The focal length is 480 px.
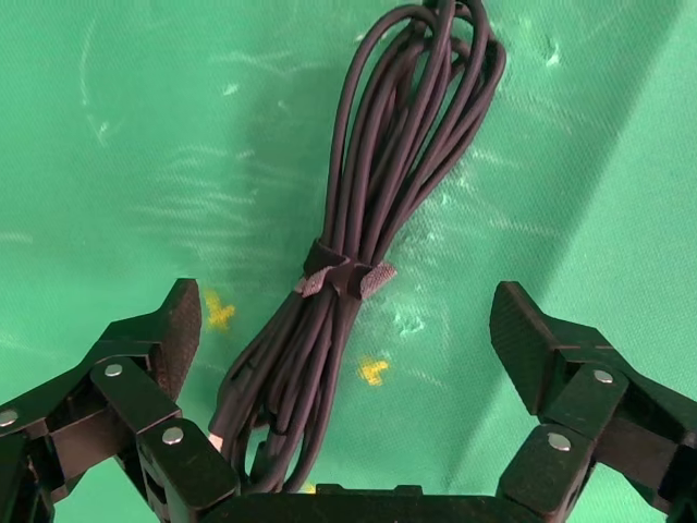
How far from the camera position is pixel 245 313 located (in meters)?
0.18

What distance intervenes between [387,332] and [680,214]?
0.11 meters

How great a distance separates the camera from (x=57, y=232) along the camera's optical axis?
0.17 m

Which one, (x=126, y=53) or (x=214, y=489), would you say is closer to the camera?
(x=214, y=489)

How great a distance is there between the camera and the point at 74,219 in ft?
0.56

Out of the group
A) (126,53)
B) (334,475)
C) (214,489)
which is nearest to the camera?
(214,489)

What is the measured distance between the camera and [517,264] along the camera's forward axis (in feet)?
0.59

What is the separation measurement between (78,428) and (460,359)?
0.443 feet

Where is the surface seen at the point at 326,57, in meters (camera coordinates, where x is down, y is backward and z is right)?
(-0.069, -0.160, -0.008)

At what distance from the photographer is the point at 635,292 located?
0.18 m

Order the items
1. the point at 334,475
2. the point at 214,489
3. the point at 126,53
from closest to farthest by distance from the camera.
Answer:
the point at 214,489, the point at 126,53, the point at 334,475

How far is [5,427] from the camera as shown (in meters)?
0.09

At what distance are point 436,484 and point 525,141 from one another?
14.0 cm

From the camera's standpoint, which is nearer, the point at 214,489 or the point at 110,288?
the point at 214,489

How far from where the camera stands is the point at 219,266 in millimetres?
175

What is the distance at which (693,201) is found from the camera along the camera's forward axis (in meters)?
0.18

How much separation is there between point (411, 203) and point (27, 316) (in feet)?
0.50

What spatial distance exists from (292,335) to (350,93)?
81mm

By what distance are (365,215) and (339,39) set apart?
60 millimetres

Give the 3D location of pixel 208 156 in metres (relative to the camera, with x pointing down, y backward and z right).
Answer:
(-0.037, -0.166, -0.050)

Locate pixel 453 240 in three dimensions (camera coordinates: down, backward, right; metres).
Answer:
(-0.008, -0.176, 0.038)

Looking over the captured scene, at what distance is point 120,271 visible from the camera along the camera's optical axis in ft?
0.57
